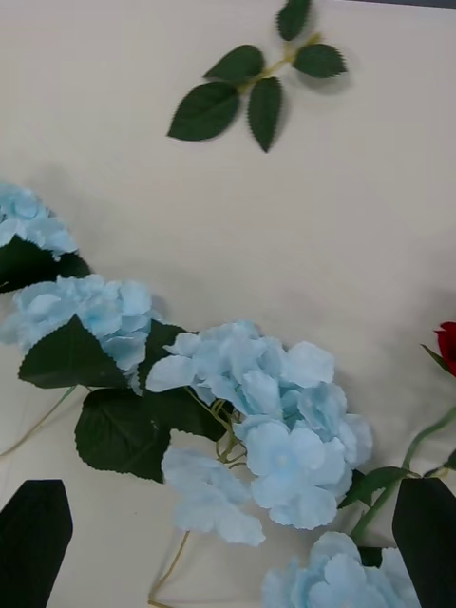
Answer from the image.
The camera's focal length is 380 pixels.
1. How far off is the spot at (441, 171) from whoever took this picture? Roughly is fine. Reply in plain English.
The depth is 26 cm.
2. How far off is the spot at (207, 566) from whoever took this picture? Roughly is fine. Reply in plain English.
The depth is 35 cm.
3. How far off is the spot at (267, 464) from whoever took this picture? Roughly is fine. Reply in plain English.
The depth is 23 cm.
4. How far off is the spot at (103, 472) from whoever took this picture? Roughly is fine. Reply in plain English.
The depth is 40 cm.
5. How far off is the spot at (312, 158) from whoever took this picture? Roughly is fine. Reply in plain English.
The depth is 30 cm.
6. How far off is the spot at (17, 455) from whoever took this picture? Roughly is fine. Reply in plain English.
The depth is 45 cm.
7. Is the spot at (189, 331) at less than 80 cm from the camera?
yes
